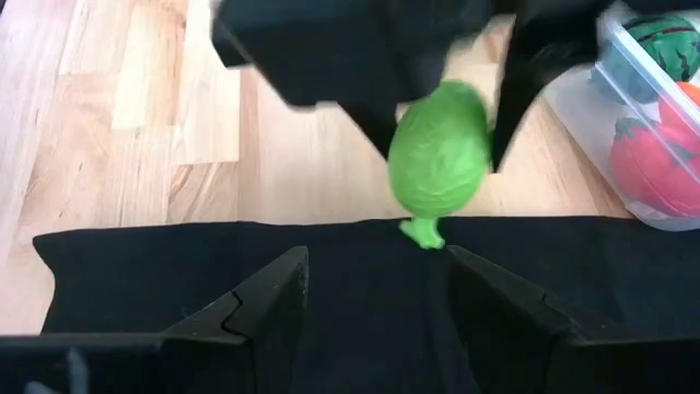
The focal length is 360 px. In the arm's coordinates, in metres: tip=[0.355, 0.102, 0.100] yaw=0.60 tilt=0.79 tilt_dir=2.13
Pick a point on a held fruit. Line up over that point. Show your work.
Held fruit: pixel (440, 155)
Spot straight below the gripper: (359, 307)
Gap right in the image ≈ 0.031 m
Gap up in the image ≈ 0.055 m
Image right, in the arm's axes = (cos(yaw), sin(yaw)) = (cos(0.60), sin(0.60)) = (0.825, 0.565)
Image up, in the arm's axes = (-sin(yaw), cos(yaw)) = (-0.565, 0.825)
Move = gap right * image right + gap up * image up = 0.031 * (0.825, 0.565) + 0.055 * (-0.565, 0.825) = (-0.006, 0.063) m
Goal = tip + move = (0.355, 0.102) + (-0.006, 0.063) = (0.349, 0.165) m
Distance to move = sqrt((-0.006)^2 + 0.063^2) = 0.063 m
Lined up before moving (within 0.02 m)? 0.063 >= 0.02, so no
